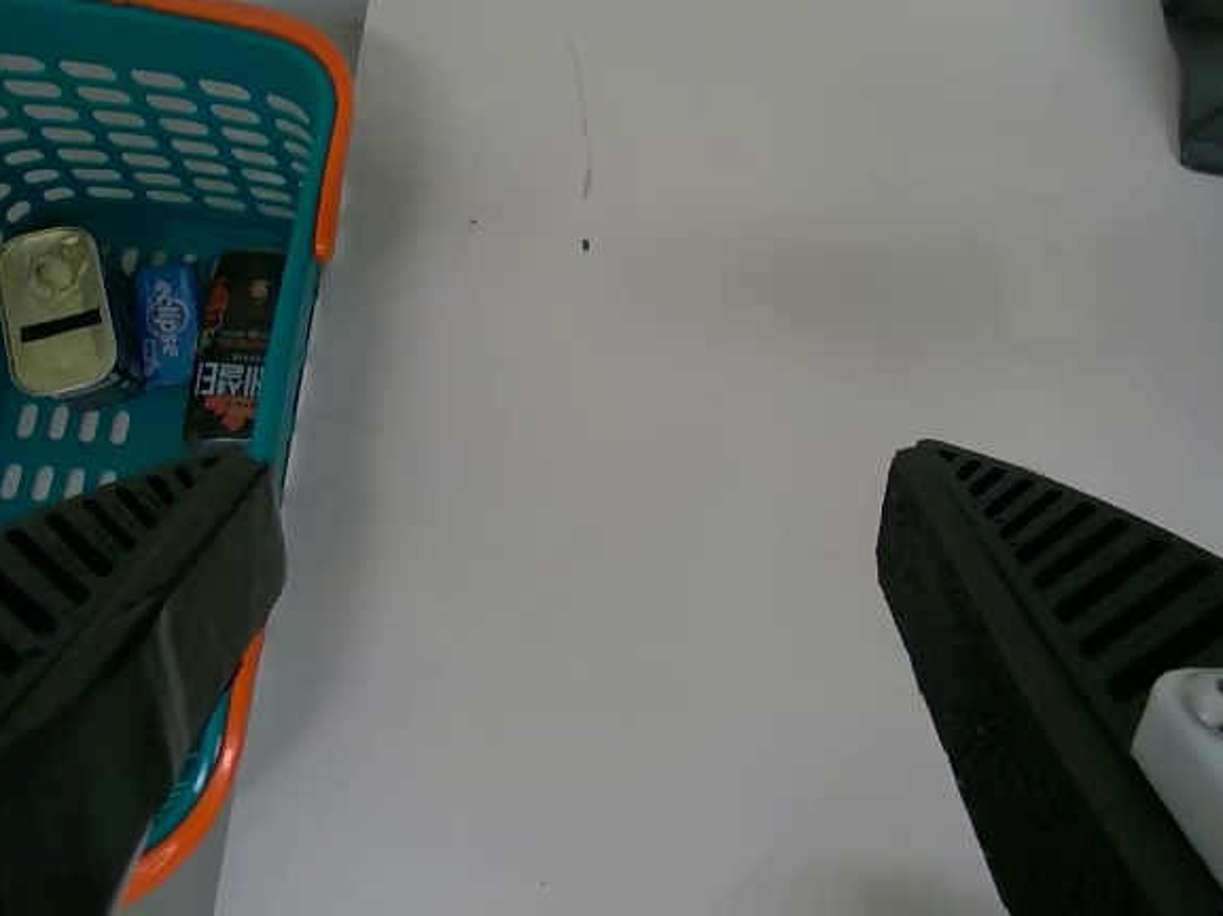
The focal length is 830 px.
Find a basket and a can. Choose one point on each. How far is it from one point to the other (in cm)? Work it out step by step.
Basket: at (155, 119), depth: about 44.8 cm
Can: at (66, 323), depth: about 46.9 cm
Gap across the image: about 12.7 cm
Depth gap = 46.9 - 44.8 = 2.1 cm
Distance = sqrt(gap across the image^2 + depth gap^2) = sqrt(12.7^2 + 2.1^2) = 12.9 cm
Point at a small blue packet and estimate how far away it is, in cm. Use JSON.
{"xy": [164, 289], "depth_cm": 50.8}
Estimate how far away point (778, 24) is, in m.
0.484
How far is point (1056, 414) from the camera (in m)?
0.445
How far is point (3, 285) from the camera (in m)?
0.471
